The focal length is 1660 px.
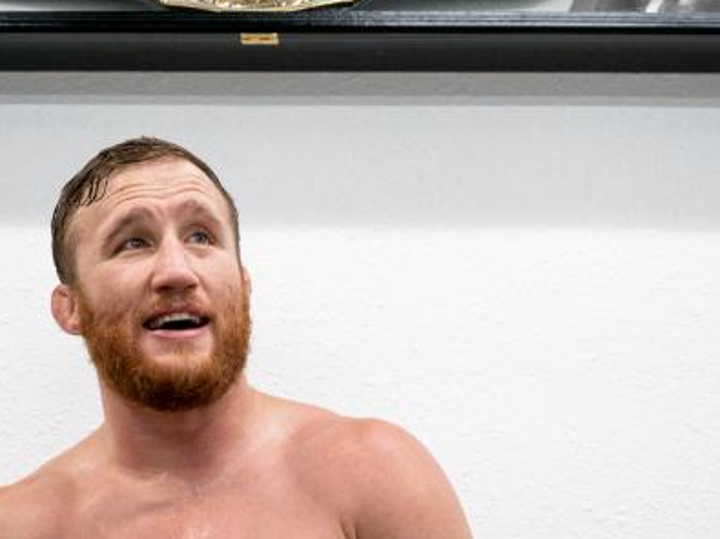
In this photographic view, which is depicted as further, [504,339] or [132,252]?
[504,339]

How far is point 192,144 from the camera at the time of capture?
2023 millimetres

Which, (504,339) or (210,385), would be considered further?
(504,339)

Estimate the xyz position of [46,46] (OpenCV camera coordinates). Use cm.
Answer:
(-38, -27, 200)

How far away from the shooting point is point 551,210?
1985 millimetres

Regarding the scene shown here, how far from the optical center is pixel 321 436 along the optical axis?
1.61 metres

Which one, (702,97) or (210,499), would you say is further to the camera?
(702,97)

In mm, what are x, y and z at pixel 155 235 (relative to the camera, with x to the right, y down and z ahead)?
(-198, -33, 1604)

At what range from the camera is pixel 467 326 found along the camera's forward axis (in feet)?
6.40

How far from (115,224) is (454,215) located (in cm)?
52

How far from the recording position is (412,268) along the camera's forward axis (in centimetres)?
197

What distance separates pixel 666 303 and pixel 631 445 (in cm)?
17

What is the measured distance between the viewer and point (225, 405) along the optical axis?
1.63m

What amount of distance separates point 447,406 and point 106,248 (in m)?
0.50

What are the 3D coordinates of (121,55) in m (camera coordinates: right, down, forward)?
(-0.29, -0.26, 2.03)

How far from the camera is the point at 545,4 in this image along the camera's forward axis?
6.43ft

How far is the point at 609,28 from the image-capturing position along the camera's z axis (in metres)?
1.94

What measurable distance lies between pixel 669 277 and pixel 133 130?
2.20ft

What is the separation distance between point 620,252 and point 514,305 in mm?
141

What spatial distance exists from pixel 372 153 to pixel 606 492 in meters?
0.49

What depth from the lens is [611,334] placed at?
194cm
